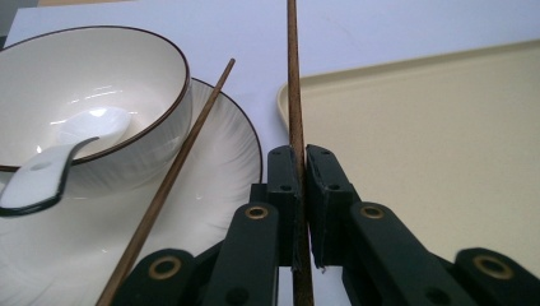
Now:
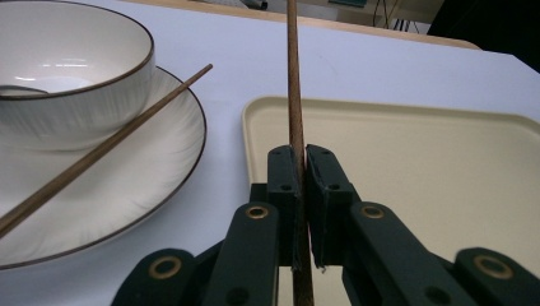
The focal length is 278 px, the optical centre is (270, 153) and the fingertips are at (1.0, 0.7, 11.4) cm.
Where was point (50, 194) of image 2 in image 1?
[141, 242]
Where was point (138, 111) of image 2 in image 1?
[186, 131]
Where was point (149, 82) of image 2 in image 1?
[193, 100]
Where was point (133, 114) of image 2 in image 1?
[184, 135]
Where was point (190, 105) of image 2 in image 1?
[227, 108]
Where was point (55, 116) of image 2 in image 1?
[123, 163]
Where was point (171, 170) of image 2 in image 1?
[233, 182]
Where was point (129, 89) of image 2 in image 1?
[182, 115]
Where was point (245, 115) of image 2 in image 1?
[279, 102]
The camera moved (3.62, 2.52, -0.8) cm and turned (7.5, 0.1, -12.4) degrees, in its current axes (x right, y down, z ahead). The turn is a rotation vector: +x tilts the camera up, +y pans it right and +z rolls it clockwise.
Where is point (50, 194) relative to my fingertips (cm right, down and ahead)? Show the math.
Same point in image 1: (141, 242)
Lens distortion: small
With the camera's turn undone = (141, 242) rotated by (-7.5, -0.1, 12.4) degrees = (114, 252)
Shift in x = 114 - 50 = 64 px
Pixels from centre = 114 - 270 = -156 px
Depth = (focal length * move right - pixels from centre * move ahead) / shift = (278 * 3.62 - (-156) * (-0.8)) / 64 = (1006.36 - 124.8) / 64 = 881.56 / 64 = 13.8 cm
Right of the camera ~ -11.1 cm
Down from the camera ~ 2.1 cm
From the fingertips = (right, down, depth) - fingertips = (-11.1, 2.1, 13.8) - (1.0, 0.7, 11.4) = (-12.1, 1.4, 2.4) cm
If I closed now, would that point be between the fingertips? no
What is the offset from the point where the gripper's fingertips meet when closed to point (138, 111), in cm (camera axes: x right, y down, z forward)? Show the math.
Same point in image 1: (186, 131)
Lens distortion: small
With the camera's turn undone = (186, 131) rotated by (-7.5, -0.1, 12.4) degrees = (189, 150)
Shift in x = 189 - 138 = 51 px
Pixels from centre = 189 - 270 = -81 px
Depth = (focal length * move right - pixels from centre * move ahead) / shift = (278 * 3.62 - (-81) * (-0.8)) / 51 = (1006.36 - 64.8) / 51 = 941.56 / 51 = 18.5 cm
Right of the camera = (x - centre x) * depth / focal length = (138 - 270) * 18.5 / 278 = -8.8 cm
Down from the camera = (y - centre y) * depth / focal length = (111 - 153) * 18.5 / 278 = -2.8 cm
From the fingertips = (right, down, depth) - fingertips = (-8.8, -2.8, 18.5) - (1.0, 0.7, 11.4) = (-9.8, -3.5, 7.1) cm
If I closed now, would that point be between the fingertips? no
